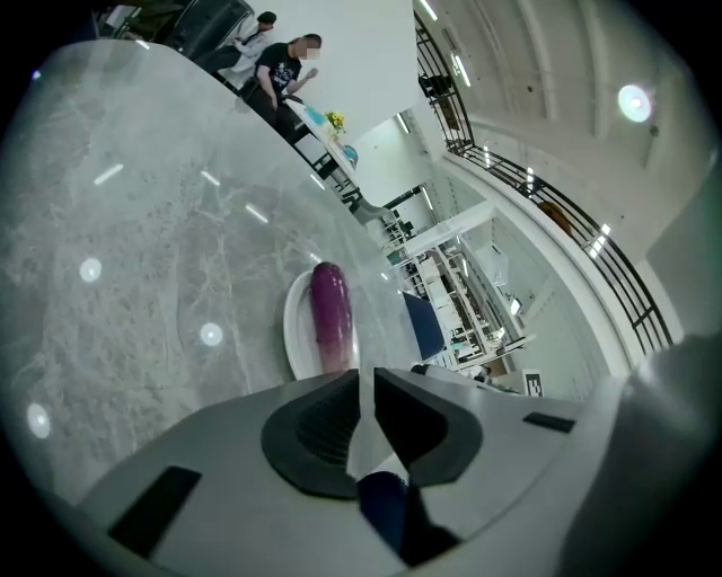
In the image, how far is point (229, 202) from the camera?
0.17 metres

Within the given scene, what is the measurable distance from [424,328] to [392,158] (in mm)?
5516

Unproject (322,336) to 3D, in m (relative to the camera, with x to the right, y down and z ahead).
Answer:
(-0.047, 0.056, 0.186)

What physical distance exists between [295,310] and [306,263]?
9.9 centimetres

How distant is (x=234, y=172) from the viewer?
18.2 cm

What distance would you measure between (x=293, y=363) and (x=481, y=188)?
12.729 feet

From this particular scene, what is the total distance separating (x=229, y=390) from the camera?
0.329 ft

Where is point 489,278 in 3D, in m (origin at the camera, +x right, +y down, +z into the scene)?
(1.702, -0.112, 2.014)

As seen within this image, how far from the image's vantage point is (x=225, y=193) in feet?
0.53

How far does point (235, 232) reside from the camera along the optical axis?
16.1cm

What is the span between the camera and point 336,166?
1.11 meters

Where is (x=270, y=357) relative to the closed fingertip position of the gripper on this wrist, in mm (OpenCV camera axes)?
(-97, 14, 35)

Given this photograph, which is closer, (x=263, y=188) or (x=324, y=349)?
(x=324, y=349)

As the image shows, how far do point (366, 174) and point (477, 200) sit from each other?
3.36m

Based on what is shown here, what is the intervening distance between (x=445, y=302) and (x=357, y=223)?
2.21 meters

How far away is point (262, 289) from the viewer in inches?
6.67

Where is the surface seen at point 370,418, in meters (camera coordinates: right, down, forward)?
(0.011, 0.198, 0.220)

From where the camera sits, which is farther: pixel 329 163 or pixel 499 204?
pixel 499 204

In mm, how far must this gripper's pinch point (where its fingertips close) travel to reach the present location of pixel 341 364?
80

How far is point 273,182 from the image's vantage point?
0.851 ft

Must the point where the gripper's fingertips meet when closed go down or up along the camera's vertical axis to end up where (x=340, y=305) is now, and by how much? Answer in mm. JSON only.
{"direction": "up", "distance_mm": 32}

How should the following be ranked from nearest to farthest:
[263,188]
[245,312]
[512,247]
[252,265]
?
[245,312], [252,265], [263,188], [512,247]

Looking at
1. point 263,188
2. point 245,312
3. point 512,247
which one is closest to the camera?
point 245,312

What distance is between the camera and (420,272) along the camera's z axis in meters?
2.73

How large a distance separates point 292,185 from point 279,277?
0.24 meters

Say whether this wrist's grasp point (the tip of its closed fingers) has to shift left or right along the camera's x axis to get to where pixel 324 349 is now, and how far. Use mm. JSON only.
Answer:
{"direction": "left", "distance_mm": 52}

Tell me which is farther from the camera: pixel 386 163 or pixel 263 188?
pixel 386 163
